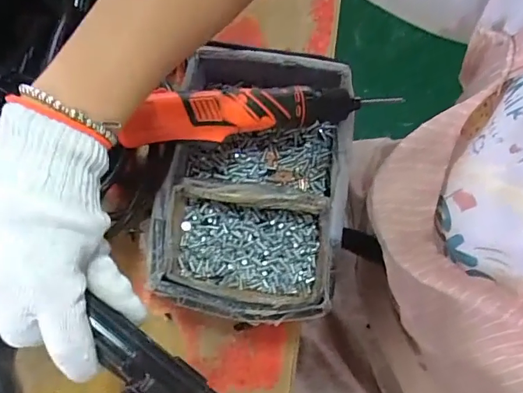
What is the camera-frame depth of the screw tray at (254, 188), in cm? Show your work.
Edges: (273, 49), (230, 318)
Physical size across the line of sight: about 27.3 cm
Size in pixels = sqrt((273 - 230)^2 + (318 - 49)^2) = 272 px
Focal length: about 450 px
Depth = focal length * physical size / size in pixels = 450 * 27.3 / 272 = 45.2 cm
